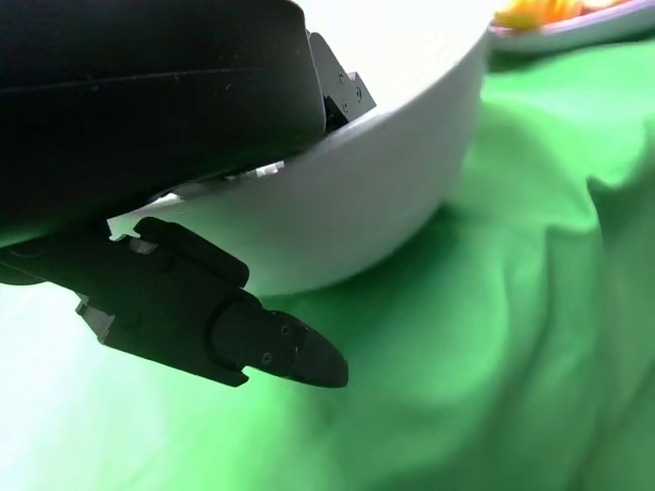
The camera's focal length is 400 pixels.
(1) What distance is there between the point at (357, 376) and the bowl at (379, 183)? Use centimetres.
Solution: Approximately 7.6 cm
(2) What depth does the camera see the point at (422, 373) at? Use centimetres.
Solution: Approximately 14.8 cm
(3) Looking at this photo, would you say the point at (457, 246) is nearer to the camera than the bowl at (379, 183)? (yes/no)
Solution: No
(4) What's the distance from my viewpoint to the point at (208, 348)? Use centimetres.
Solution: Approximately 10.5 cm
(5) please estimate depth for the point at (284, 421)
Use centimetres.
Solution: Approximately 15.7 cm
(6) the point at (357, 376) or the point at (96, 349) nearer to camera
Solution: The point at (357, 376)
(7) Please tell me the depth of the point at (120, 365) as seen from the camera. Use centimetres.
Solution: Approximately 22.8 cm
